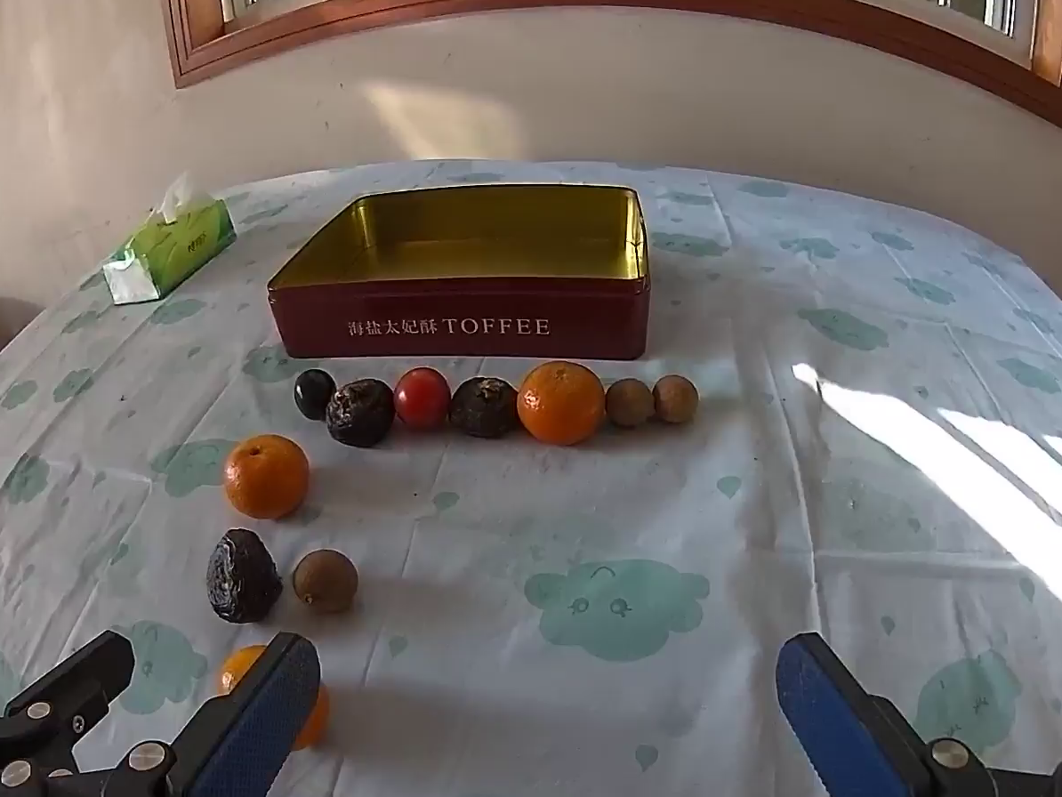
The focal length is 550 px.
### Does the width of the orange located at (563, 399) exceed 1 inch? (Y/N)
Y.

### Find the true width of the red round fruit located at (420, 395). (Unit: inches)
Best guess: 1.1 inches.

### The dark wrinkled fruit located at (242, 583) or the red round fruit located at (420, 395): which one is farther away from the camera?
The red round fruit.

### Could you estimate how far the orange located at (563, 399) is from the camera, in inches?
I'd estimate 9.7 inches.

